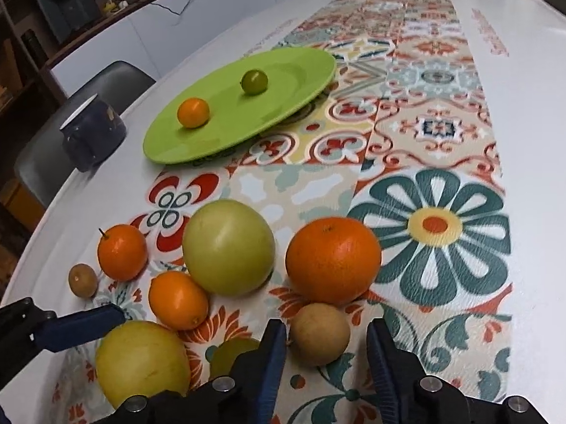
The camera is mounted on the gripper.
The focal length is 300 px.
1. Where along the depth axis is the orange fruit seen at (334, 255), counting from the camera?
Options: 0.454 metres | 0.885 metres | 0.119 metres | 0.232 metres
0.119 metres
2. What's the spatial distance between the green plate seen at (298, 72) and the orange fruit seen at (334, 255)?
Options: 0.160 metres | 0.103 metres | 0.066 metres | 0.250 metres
0.250 metres
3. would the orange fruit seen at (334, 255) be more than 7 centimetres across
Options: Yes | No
No
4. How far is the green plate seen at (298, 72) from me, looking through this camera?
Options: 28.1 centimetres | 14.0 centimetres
28.1 centimetres
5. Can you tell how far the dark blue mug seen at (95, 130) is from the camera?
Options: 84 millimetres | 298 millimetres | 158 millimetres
298 millimetres
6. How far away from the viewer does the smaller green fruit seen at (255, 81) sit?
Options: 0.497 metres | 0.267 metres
0.267 metres
